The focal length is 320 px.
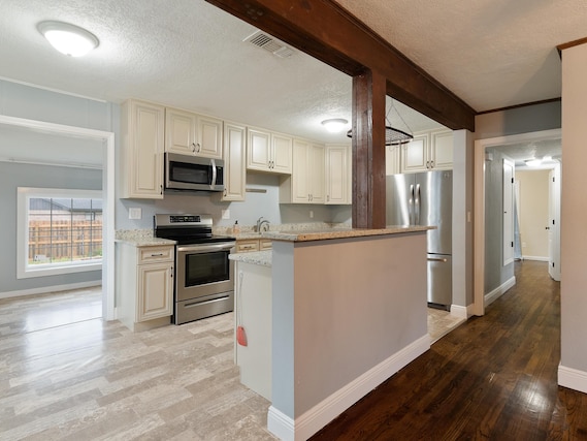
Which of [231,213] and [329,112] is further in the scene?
[231,213]

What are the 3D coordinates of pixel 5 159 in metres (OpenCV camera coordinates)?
(-4.30, -0.91, 4.75)

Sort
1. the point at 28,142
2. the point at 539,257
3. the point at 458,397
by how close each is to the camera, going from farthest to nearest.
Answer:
1. the point at 539,257
2. the point at 28,142
3. the point at 458,397

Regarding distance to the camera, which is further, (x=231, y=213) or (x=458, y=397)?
(x=231, y=213)

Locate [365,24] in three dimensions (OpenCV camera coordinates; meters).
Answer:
(0.44, -1.21, 1.99)

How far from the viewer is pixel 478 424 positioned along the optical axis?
70.9 inches

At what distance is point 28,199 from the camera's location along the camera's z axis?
499cm

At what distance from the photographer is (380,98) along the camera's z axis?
2218mm

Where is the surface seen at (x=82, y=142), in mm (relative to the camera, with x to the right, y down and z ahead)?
(-2746, -1017, 4140)

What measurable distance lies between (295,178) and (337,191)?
84cm

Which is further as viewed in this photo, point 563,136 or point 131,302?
point 131,302

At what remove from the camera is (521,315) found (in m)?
3.77

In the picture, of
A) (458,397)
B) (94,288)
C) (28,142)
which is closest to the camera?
(458,397)

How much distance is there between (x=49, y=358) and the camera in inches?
102

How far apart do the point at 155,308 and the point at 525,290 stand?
5272mm

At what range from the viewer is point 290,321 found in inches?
64.0

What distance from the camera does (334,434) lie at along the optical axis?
1.72m

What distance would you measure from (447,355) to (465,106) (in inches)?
97.0

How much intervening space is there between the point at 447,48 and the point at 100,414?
3.23 meters

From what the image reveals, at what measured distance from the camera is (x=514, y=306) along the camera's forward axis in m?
4.17

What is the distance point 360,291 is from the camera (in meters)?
2.04

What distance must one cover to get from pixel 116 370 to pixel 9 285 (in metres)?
3.71

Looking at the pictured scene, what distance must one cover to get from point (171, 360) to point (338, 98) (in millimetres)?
2827
